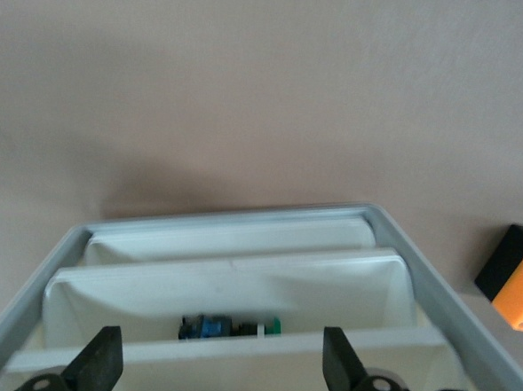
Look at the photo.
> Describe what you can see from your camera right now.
A pale plastic unit with a grey rim and several white bins or compartments sits against a plain beige surface. Some small blue, black and green items are visible in one of the compartments, and two black gripper fingers reach in from the bottom edge. At the right edge, part of a black and orange object is in view.
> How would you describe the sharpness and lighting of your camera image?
Slightly soft and grainy, with dim, muted lighting
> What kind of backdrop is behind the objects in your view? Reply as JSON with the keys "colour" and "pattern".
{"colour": "beige", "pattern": "plain"}
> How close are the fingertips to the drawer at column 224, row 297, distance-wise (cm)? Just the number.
9.5
